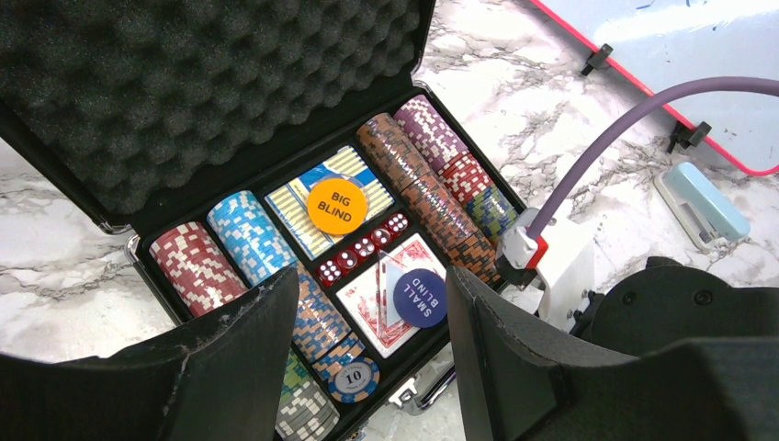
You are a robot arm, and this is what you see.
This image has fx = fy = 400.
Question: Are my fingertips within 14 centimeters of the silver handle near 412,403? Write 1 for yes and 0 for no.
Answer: 0

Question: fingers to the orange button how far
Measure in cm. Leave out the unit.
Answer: 18.4

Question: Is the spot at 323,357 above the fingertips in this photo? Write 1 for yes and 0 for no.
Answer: 0

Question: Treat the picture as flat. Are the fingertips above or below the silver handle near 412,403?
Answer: above

